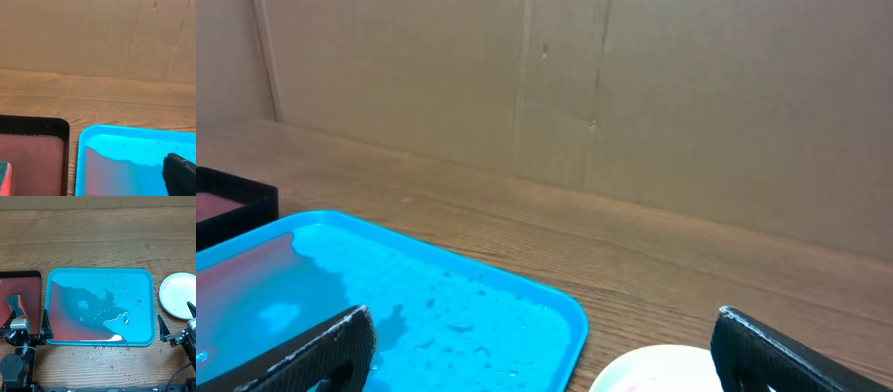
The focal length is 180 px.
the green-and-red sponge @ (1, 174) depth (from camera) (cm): 22.5
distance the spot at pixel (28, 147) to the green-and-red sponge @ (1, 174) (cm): 7.8
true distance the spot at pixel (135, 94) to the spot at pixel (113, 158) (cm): 27.4
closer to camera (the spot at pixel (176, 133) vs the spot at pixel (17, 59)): spot at pixel (176, 133)
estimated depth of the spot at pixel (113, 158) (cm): 31.4
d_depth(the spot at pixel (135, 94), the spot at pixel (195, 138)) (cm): 16.3
